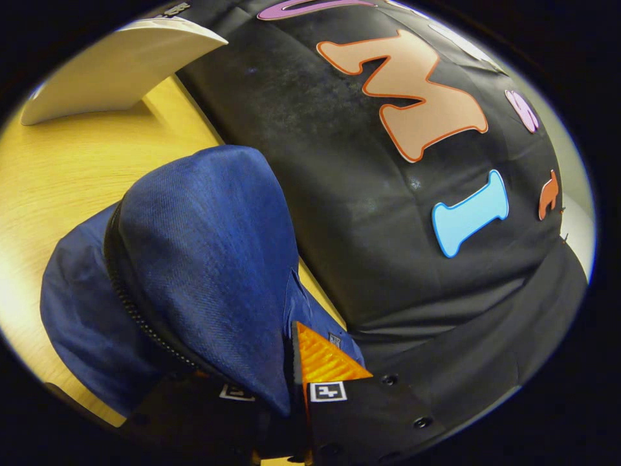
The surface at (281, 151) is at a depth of 39.3 cm.
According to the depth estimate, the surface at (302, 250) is 49.3 cm from the camera.
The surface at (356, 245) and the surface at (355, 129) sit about 28.4 cm from each other.
